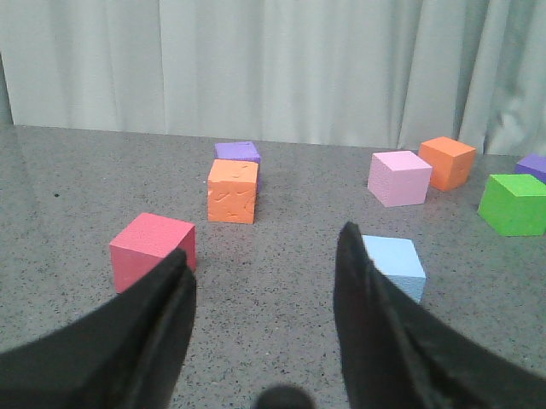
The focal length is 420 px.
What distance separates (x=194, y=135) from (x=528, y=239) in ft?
1.881

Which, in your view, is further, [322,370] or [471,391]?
[322,370]

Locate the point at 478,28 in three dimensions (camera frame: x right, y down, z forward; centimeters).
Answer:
(34.2, -26.3, 70.5)

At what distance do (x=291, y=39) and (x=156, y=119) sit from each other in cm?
29.2

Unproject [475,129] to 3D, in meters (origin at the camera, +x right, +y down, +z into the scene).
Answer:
(0.372, -0.103, 0.777)

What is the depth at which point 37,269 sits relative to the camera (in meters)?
0.450

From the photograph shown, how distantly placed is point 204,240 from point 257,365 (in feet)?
0.620

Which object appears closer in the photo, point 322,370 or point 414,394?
point 414,394

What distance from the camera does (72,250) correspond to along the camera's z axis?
481mm

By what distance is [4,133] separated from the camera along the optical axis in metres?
0.771

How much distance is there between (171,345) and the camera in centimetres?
9.6

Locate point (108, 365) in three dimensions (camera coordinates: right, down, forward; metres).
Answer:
(-0.026, 0.028, 0.066)

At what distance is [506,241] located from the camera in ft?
1.775

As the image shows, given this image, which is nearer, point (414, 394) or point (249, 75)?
point (414, 394)

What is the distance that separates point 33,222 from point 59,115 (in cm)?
34.5

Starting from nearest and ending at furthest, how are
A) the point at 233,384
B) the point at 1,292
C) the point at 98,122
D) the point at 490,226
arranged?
the point at 233,384 → the point at 1,292 → the point at 490,226 → the point at 98,122

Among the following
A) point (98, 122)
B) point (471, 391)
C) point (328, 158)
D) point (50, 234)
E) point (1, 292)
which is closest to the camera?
point (471, 391)

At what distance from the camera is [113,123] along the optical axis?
804 mm

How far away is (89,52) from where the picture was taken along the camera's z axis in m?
0.744

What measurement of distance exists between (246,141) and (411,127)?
0.311m

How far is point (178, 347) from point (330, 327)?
1.054 ft

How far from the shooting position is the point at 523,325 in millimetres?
414

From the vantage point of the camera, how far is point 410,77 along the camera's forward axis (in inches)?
28.60
